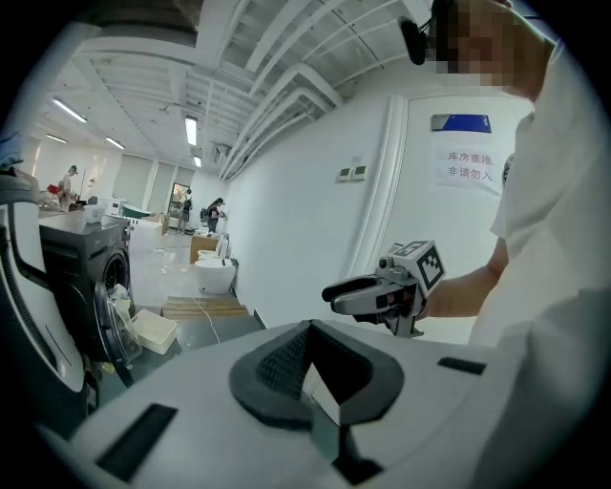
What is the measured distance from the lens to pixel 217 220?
372.2cm

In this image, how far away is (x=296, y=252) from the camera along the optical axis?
1.084m

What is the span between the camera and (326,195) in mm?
923

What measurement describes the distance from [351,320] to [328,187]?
31.89 inches

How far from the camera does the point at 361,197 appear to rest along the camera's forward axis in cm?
71.6

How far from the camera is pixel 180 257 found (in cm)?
273.1

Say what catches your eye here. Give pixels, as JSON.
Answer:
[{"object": "basket", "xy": [154, 329]}]

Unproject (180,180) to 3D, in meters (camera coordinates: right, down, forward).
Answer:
(-4.725, -2.551, 4.041)

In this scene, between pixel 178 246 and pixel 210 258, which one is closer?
pixel 210 258

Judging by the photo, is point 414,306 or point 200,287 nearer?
point 414,306

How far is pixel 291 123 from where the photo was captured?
1359mm

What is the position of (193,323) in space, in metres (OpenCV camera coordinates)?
(-1.110, 0.727, 1.088)

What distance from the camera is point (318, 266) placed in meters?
0.890

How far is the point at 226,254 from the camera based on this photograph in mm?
2802

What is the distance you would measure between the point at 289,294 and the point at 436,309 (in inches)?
39.26

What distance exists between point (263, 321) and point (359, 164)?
62.06 inches

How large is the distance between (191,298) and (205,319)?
65.9cm

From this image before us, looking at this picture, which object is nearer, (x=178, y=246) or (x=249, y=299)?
(x=249, y=299)
